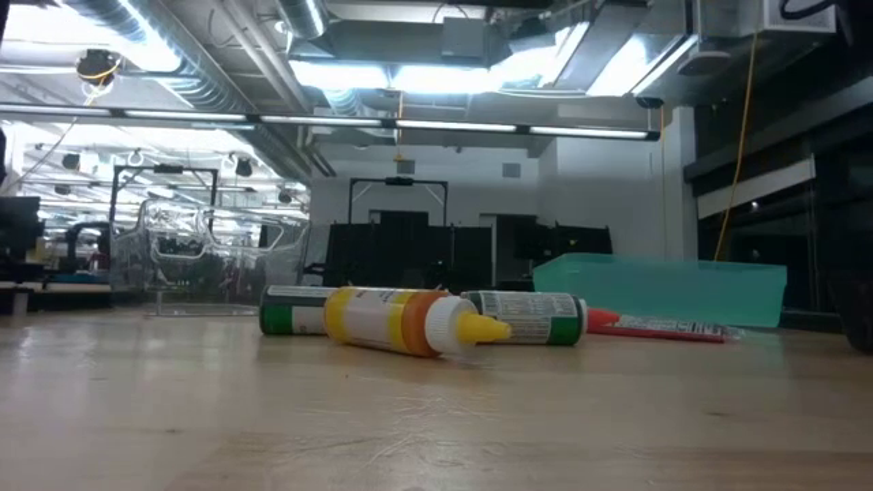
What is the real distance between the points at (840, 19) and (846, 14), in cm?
0.7
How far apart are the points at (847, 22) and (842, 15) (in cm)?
0.6
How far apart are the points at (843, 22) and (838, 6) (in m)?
0.012
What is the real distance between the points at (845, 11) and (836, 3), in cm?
1.1
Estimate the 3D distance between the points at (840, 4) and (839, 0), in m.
0.014
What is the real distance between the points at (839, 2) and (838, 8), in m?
0.005
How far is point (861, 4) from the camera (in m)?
0.278
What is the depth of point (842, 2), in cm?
28.3
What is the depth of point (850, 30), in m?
0.292
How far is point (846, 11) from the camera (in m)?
0.289
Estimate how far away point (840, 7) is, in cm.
28.5
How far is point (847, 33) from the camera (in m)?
0.294
